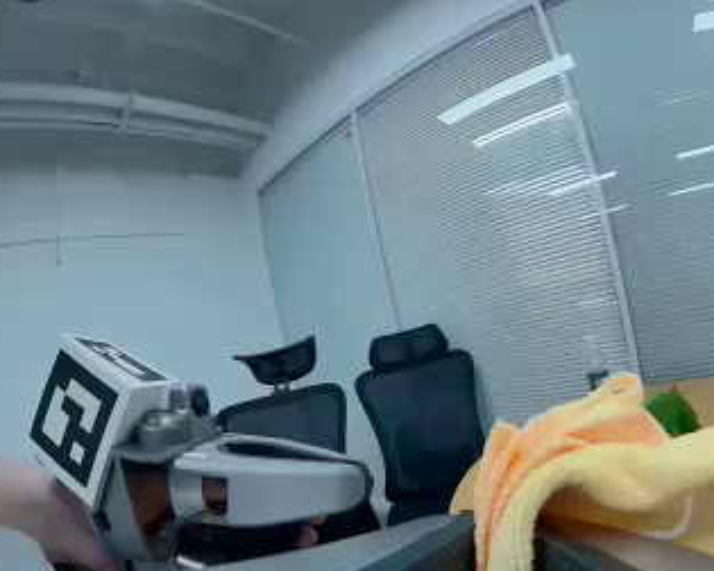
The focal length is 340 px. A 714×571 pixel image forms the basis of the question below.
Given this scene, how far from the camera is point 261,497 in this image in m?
0.159

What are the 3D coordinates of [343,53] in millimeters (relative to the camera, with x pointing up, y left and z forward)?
(1409, 171, 2040)

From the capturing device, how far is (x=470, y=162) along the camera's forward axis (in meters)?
1.410

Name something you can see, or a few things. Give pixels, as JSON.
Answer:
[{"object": "yellow cloth", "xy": [567, 490]}]

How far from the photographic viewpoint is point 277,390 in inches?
54.79

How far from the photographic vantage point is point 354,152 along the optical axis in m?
1.931

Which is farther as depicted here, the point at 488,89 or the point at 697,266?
the point at 488,89

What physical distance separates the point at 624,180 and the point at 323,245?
1618 millimetres

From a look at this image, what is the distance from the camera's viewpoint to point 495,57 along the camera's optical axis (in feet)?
4.331

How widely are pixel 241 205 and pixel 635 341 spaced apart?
263.8 centimetres

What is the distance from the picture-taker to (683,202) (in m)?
0.789

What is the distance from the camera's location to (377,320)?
181.6cm

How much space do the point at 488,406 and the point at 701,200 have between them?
1.186 m

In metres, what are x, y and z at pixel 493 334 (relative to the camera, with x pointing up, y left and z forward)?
(-0.197, -0.550, 1.332)

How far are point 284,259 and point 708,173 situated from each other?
233.8cm

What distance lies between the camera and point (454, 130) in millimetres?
1469

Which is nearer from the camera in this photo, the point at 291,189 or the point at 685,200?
the point at 685,200

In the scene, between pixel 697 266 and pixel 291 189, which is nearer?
pixel 697 266
